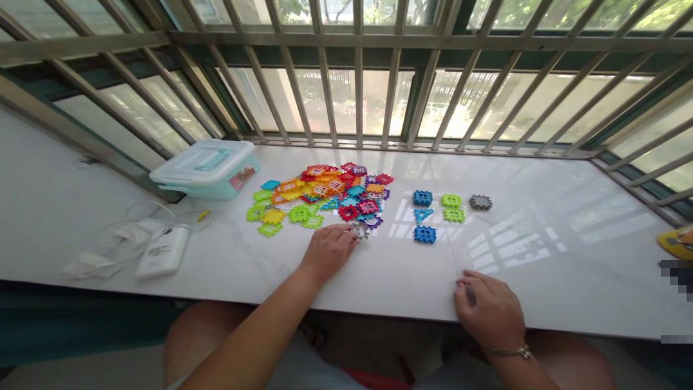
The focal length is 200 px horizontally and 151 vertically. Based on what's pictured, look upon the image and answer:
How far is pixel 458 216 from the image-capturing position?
0.531 meters

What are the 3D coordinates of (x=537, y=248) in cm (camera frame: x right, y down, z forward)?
(102.1, 37.7, 99.2)

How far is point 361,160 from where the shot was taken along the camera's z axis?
0.861m

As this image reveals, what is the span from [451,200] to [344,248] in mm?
367

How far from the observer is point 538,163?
71.2 centimetres

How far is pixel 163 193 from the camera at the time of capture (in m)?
0.641

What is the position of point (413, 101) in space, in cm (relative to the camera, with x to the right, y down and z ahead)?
(22.9, -42.4, 64.6)

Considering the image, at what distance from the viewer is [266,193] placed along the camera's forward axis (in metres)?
0.646

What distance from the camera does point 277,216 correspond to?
570mm

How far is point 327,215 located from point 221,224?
28.8 centimetres

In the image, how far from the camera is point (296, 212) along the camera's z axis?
575 millimetres

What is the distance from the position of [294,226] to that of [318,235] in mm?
122

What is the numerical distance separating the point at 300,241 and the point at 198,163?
41.4 cm

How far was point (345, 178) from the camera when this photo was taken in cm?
65.0

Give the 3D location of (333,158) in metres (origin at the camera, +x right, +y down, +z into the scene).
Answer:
(-0.055, -0.212, 0.868)

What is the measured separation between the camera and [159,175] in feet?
1.813
